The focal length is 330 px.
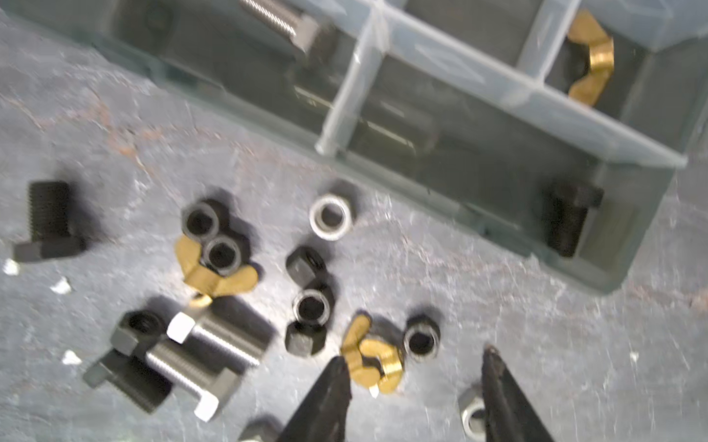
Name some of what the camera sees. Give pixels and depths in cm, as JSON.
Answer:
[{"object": "loose nuts", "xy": [330, 217], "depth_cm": 20.2}, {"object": "brass wing nut", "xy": [390, 363], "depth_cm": 19.7}]

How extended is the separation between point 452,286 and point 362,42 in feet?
0.453

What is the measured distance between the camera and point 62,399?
0.239m

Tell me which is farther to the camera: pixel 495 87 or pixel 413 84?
pixel 413 84

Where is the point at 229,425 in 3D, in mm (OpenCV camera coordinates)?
(-74, 116, 229)

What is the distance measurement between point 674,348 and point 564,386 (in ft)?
0.243

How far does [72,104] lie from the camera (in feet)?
0.693

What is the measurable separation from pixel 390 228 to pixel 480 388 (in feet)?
0.359

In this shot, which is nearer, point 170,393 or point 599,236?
point 599,236

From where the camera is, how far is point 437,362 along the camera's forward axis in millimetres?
207

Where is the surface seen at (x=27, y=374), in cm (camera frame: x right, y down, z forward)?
(-19.1, 8.4, 23.9)

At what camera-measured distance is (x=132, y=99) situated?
0.677ft

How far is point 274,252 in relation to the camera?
21.0 cm

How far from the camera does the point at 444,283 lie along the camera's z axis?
19.9 cm

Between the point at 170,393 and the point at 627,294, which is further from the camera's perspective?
the point at 170,393

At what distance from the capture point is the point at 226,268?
0.667ft

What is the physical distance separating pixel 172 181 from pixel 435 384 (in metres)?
0.195

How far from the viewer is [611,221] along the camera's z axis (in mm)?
154
